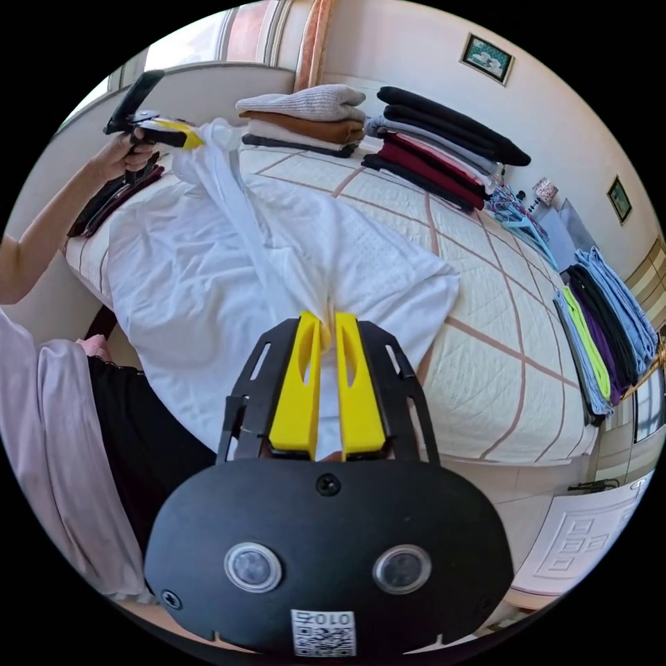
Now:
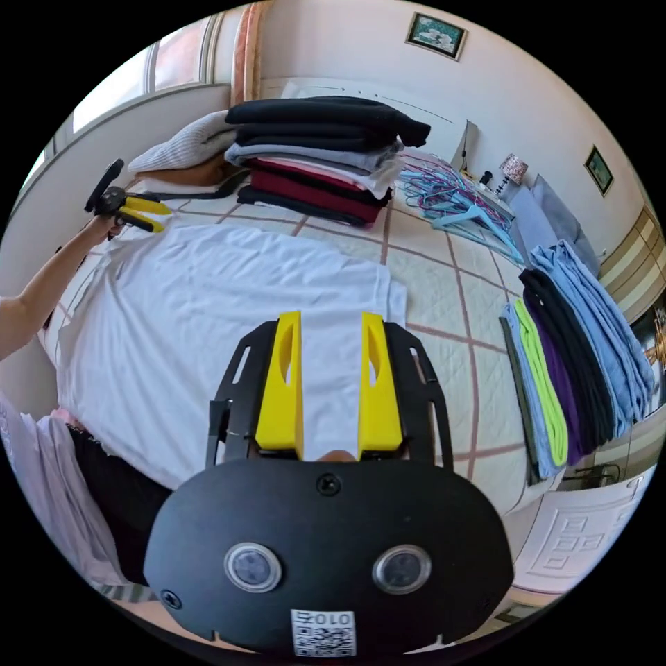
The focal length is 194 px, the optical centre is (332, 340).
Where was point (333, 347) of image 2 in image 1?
[489, 279]
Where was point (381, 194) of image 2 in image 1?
[490, 191]
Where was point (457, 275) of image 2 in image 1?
[526, 262]
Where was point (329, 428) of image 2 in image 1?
[504, 331]
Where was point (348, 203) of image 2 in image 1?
[464, 191]
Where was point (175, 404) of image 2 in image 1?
[390, 287]
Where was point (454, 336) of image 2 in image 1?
[537, 298]
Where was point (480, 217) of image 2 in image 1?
[529, 227]
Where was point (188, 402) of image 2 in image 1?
[406, 288]
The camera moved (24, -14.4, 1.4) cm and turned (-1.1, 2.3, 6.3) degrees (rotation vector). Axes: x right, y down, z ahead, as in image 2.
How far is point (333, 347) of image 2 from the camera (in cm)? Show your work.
Same point in image 1: (489, 279)
Lens distortion: too large to triangulate
Estimated depth: about 25.0 cm
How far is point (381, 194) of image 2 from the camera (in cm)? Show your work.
Same point in image 1: (490, 191)
Lens distortion: too large to triangulate
Estimated depth: about 27.8 cm
